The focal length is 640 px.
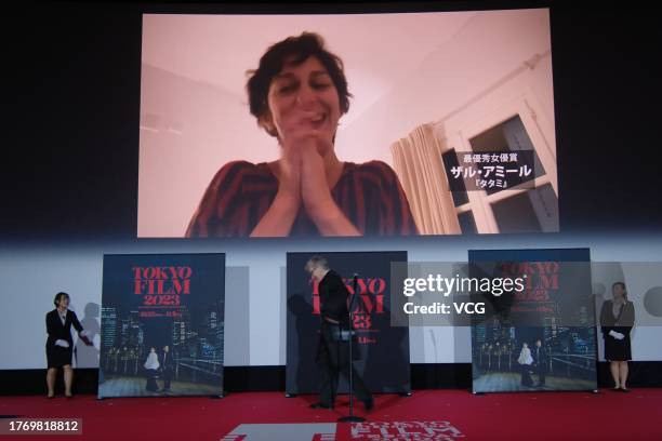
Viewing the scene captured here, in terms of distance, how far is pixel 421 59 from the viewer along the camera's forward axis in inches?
306

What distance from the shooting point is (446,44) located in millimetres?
7770

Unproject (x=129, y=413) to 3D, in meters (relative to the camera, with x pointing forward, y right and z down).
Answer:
(6.28, -1.98, 1.89)

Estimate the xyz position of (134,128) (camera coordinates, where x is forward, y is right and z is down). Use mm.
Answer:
(7840, -2402, -1132)

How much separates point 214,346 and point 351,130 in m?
2.98

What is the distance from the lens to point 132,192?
7.76m

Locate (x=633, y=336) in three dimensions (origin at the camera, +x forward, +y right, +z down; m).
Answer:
(7.66, 3.61, 1.39)

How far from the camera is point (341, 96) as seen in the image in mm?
7777

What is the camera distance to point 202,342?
23.5 ft

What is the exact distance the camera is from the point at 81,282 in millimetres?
7707

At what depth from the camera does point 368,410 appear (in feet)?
20.7

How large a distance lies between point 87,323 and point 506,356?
16.1 ft

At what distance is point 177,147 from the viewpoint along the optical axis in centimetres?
769

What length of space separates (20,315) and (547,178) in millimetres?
6490

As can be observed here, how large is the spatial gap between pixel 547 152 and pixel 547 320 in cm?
198

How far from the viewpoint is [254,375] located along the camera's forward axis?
24.8 feet

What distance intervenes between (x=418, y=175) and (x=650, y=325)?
3301mm

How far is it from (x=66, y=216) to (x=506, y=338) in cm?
538
